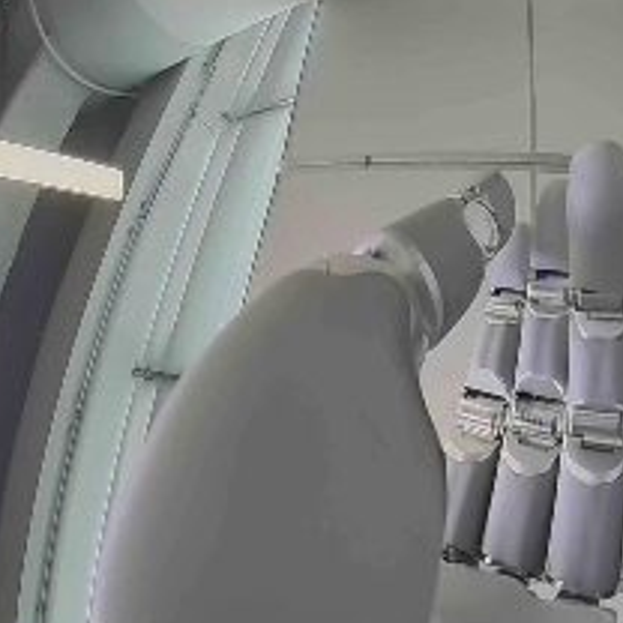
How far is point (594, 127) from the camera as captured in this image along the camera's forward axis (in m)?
0.89

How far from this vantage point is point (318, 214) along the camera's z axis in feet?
4.04

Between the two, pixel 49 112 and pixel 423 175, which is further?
pixel 49 112

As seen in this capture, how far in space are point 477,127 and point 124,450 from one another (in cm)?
163.7

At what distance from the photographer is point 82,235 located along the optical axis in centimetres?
158.1

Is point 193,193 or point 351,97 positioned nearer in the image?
point 351,97

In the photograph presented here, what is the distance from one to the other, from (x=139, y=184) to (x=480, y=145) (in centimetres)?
123.6

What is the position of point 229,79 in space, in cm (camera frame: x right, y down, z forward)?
(-40.7, -85.2, 179.5)

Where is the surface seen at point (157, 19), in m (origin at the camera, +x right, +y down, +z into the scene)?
(-0.590, -0.831, 1.319)

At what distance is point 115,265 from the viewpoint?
1521 millimetres

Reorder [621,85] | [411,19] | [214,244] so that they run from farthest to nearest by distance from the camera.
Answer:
[214,244] → [411,19] → [621,85]

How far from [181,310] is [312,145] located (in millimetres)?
751

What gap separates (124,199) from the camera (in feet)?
4.84

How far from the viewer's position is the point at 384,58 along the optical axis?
1.31 m

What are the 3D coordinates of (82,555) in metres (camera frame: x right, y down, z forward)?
(-1.002, 0.794, 1.505)

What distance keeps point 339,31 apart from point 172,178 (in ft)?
2.72

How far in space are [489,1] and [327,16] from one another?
25.89 inches

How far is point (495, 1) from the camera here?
1.17m

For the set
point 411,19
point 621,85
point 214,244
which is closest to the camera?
point 621,85

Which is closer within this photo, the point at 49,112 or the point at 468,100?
the point at 468,100

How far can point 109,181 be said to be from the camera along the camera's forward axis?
129.3cm

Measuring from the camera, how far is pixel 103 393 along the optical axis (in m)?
1.57

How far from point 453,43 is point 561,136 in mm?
474
